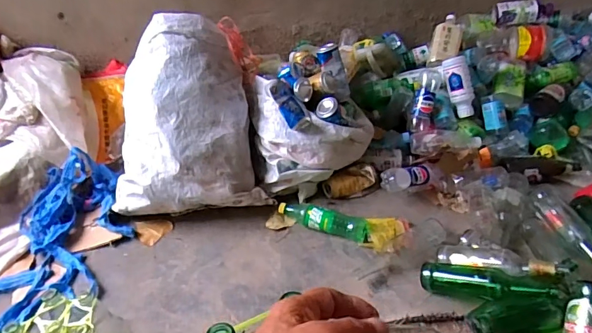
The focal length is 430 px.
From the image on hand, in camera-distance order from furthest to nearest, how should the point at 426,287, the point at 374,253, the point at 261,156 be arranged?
the point at 261,156, the point at 374,253, the point at 426,287

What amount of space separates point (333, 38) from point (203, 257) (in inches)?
35.82

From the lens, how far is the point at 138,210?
1.09 m

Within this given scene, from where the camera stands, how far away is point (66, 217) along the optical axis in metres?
1.11

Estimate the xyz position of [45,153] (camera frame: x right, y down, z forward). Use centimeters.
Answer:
(-69.2, -3.6, 118.7)

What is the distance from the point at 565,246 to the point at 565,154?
43.2cm

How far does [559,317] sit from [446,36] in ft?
2.86

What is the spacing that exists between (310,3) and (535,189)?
0.90 m

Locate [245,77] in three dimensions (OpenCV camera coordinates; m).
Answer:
(-0.145, -0.259, 1.246)

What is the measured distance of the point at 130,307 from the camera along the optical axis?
0.95 m

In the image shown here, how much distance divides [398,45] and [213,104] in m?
0.69

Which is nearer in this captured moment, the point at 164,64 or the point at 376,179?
the point at 164,64

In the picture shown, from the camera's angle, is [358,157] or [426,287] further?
[358,157]

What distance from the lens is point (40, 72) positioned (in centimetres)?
124.1

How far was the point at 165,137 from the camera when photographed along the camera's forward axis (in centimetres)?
103.9

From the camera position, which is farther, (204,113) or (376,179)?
(376,179)

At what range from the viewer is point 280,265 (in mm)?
1041

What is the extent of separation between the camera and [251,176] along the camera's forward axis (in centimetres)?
113.5

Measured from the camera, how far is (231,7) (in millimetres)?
1446

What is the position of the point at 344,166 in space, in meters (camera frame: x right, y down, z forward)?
(0.134, -0.001, 1.176)

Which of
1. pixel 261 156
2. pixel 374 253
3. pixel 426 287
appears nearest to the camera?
pixel 426 287

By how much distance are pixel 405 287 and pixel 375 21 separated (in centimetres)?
94.7

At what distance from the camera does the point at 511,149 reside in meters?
1.24
